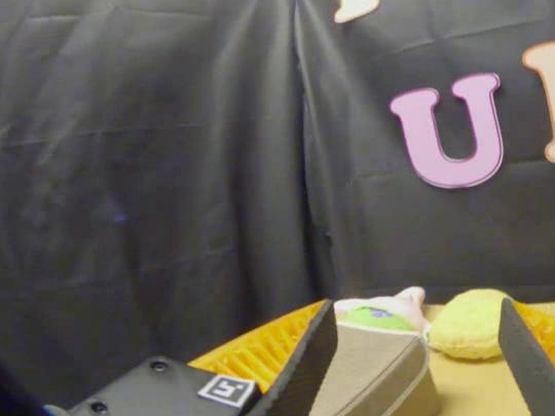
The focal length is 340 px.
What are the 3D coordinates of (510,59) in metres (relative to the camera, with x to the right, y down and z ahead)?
(0.518, -0.414, 0.581)

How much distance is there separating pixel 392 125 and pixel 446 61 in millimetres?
262

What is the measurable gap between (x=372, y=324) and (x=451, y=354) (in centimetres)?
15.6

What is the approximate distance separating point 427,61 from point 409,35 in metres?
0.118

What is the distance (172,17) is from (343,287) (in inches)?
42.83

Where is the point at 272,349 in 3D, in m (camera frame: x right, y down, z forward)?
(-0.007, 0.058, 0.115)

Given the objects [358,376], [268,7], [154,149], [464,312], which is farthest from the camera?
[268,7]

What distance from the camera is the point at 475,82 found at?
0.665 metres

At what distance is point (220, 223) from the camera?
94.3 cm

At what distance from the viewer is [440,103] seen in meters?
0.757

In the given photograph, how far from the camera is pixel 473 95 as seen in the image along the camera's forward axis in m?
0.678

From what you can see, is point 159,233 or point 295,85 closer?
point 159,233

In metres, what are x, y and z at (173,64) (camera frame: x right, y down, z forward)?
(-0.345, -0.436, 0.870)

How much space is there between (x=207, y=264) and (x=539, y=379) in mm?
909

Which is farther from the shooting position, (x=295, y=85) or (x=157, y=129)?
(x=295, y=85)

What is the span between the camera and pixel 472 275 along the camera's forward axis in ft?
2.571

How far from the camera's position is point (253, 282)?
101.9cm

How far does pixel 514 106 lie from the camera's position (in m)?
0.605

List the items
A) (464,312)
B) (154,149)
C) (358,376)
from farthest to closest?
(154,149), (464,312), (358,376)

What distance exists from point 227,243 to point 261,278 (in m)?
0.171

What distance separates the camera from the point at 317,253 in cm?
106.9

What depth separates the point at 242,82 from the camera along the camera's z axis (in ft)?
3.217
